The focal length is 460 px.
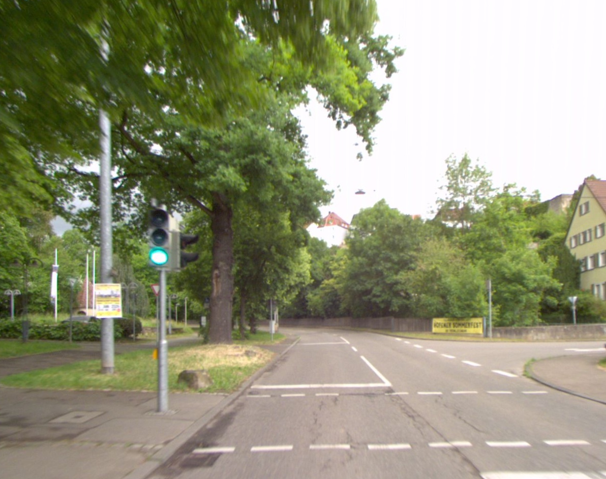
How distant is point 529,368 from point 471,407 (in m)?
7.34

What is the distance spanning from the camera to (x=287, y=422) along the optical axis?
7.22 metres

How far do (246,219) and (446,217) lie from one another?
91.5 feet

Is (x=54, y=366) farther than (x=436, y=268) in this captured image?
No

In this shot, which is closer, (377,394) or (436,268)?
(377,394)

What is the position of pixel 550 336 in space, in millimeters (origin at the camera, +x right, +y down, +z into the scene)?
(15188, 5857, 26980)

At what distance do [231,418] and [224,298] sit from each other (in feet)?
33.8

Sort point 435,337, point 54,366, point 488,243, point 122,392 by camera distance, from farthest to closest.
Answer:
point 488,243, point 435,337, point 54,366, point 122,392

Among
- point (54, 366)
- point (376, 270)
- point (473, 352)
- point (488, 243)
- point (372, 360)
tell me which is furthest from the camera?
point (376, 270)

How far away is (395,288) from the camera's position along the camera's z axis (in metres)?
40.2

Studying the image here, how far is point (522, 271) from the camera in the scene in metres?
31.6

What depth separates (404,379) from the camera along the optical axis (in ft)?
40.9

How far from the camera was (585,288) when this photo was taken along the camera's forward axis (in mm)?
42664

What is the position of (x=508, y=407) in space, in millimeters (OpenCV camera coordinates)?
(3957, 3180, 8296)

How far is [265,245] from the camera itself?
27.0 meters

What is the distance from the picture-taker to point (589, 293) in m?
39.8

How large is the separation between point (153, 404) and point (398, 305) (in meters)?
32.4

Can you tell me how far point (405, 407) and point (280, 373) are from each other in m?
6.13

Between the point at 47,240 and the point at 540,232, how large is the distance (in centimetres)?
7859

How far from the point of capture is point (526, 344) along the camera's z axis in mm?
25420

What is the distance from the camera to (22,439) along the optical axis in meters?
6.17

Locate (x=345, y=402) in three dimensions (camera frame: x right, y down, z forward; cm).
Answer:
(91, 337, 915)

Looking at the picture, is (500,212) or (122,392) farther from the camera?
(500,212)
